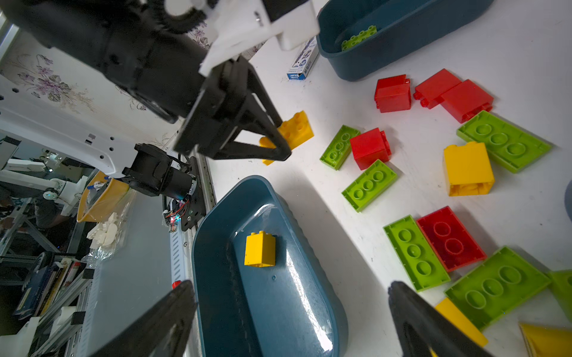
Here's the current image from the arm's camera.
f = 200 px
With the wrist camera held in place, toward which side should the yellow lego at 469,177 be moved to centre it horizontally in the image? left
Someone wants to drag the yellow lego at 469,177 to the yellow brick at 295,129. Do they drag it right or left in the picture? left
